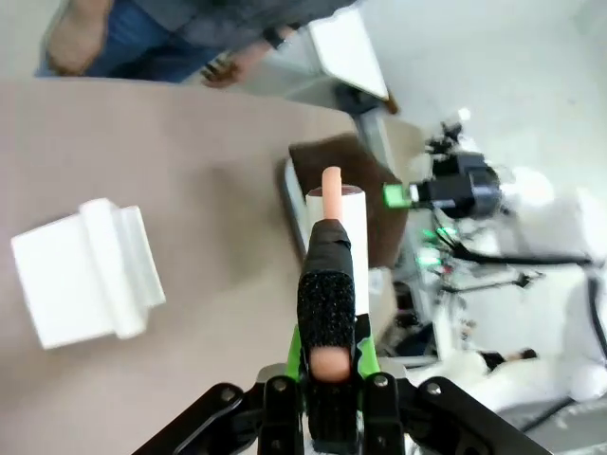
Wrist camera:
**Question:** Tell me how far into the scene the surface at x=130, y=375 sits, measured from the camera. Report lengths in cm.
**Answer:** Somewhere near 30.6 centimetres.

**Question:** Tell me how far into the scene the surface at x=414, y=355 sits, measured from the camera. Report lengths in cm.
**Answer:** Somewhere near 210.3 centimetres.

**Question:** Tell me how far into the scene the surface at x=346, y=361 sits, measured from the camera. Report lengths in cm.
**Answer:** Somewhere near 10.5 centimetres.

**Question:** Tell me how far into the scene the surface at x=377, y=174 sits, measured from the camera. Report lengths in cm.
**Answer:** Somewhere near 39.9 centimetres.

